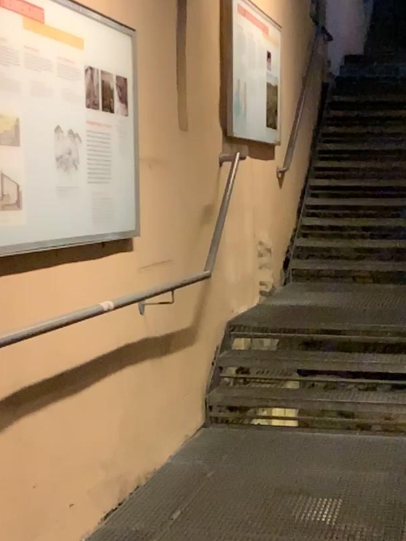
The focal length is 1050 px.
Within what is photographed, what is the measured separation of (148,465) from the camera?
4876 mm

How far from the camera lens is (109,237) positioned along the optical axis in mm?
4305

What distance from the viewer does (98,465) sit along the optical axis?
14.0 ft

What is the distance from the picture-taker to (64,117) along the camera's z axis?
3.88 m

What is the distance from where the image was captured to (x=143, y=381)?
479 cm

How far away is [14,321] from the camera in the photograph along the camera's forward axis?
3519 millimetres

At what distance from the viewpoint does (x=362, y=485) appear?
4578 mm
